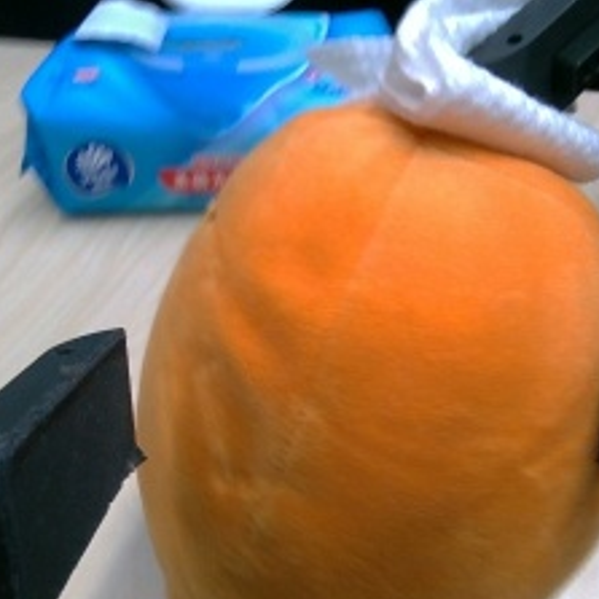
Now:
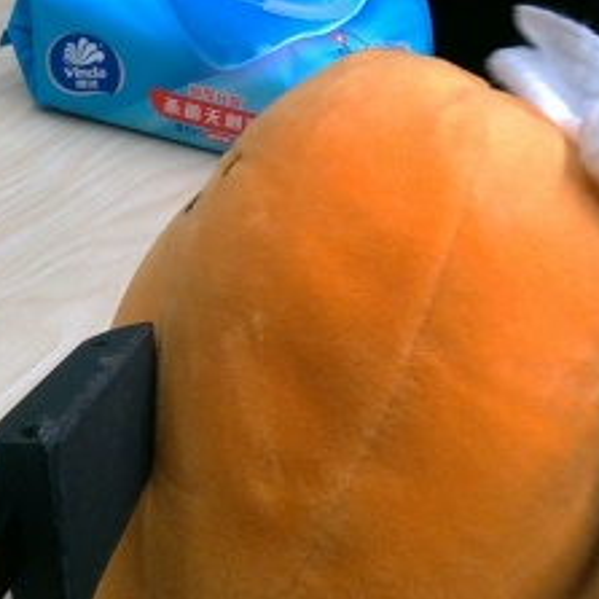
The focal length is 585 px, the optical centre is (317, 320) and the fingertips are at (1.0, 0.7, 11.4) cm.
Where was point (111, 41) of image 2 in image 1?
[116, 139]
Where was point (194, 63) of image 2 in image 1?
[190, 138]
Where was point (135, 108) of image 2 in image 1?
[150, 192]
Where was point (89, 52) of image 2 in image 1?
[99, 155]
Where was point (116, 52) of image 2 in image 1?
[123, 148]
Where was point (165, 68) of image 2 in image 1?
[167, 150]
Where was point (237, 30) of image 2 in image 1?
[222, 98]
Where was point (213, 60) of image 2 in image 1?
[206, 131]
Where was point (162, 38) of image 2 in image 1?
[159, 126]
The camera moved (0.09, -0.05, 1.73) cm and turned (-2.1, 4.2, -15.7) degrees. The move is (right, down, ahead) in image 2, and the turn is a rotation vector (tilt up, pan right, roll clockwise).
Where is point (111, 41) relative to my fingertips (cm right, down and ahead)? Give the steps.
In image 1: (116, 139)
Lens distortion: small, but there's too little parallax to triangulate reliably
Estimated depth ≈ 25.9 cm
Right of the camera = (x − centre x) × depth / focal length = (111 − 317) × 25.9 / 585 = -9.1 cm
Down from the camera = (y − centre y) × depth / focal length = (41 − 320) × 25.9 / 585 = -12.4 cm
Offset = (right, down, depth) − fingertips = (-9.1, -12.4, 25.9) − (1.0, 0.7, 11.4) = (-10.1, -13.1, 14.5) cm
Would closing now pinch that exact spot? no
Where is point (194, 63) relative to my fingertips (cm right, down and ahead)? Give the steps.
In image 1: (190, 138)
Lens distortion: small, but there's too little parallax to triangulate reliably
Estimated depth ≈ 26.1 cm
Right of the camera = (x − centre x) × depth / focal length = (194 − 317) × 26.1 / 585 = -5.5 cm
Down from the camera = (y − centre y) × depth / focal length = (63 − 320) × 26.1 / 585 = -11.5 cm
Offset = (right, down, depth) − fingertips = (-5.5, -11.5, 26.1) − (1.0, 0.7, 11.4) = (-6.5, -12.2, 14.7) cm
Would closing now pinch that exact spot? no
